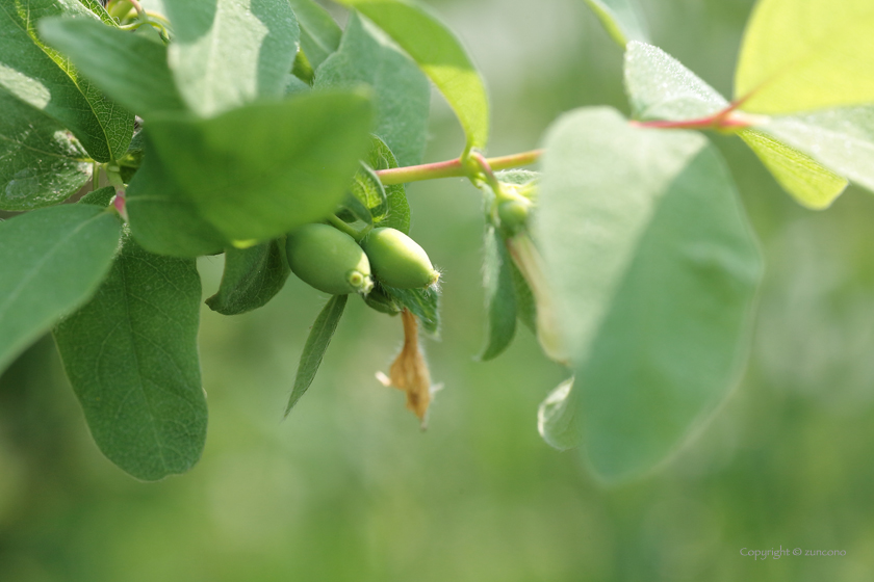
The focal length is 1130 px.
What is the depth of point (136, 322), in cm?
13.1
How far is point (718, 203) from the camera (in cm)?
10.5
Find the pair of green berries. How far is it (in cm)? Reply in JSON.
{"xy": [357, 260], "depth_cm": 12.5}
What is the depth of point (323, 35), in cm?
16.1
